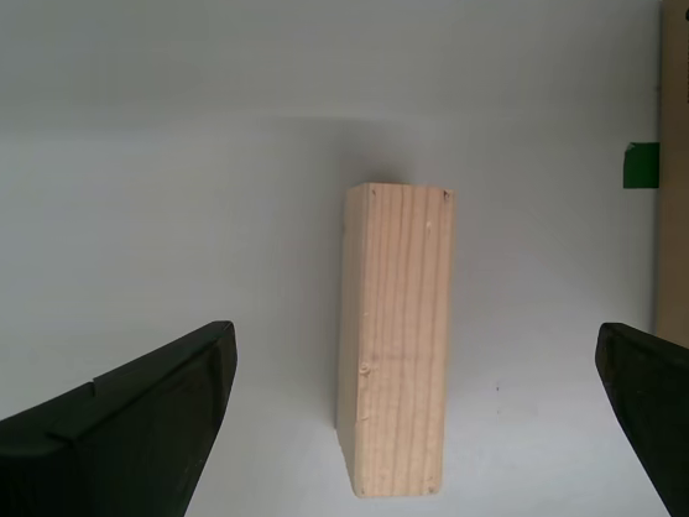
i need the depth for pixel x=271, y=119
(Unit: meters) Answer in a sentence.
The camera sees pixel x=271, y=119 at a depth of 0.237 m.
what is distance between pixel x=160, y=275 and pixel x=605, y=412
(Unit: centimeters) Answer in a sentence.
The segment joining pixel x=160, y=275 and pixel x=605, y=412 has a length of 25.2 cm.
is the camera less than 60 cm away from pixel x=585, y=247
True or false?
True
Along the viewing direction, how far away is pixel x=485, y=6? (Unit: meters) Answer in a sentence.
The depth of pixel x=485, y=6 is 0.244 m.
